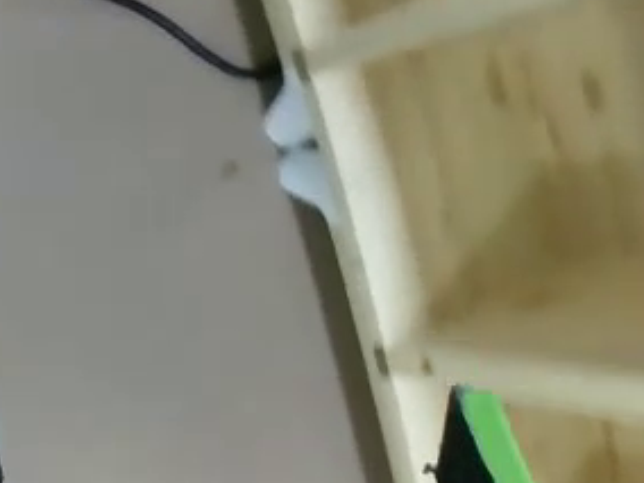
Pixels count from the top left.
- depth of point (484, 339)
Give it in cm. Just the number.
= 48.3
- Give me the range from the camera to point (339, 53). Give it in cm. Just the number.
= 45.6
- Give me the range from the camera to point (175, 393). Give it in cm. Just the number.
= 50.5
- From the camera, how far is point (191, 407)? Give it in cm. Just the number.
= 51.1
- How far is point (5, 452) from me, looking through this camera? Give it in cm. Just the number.
= 44.4
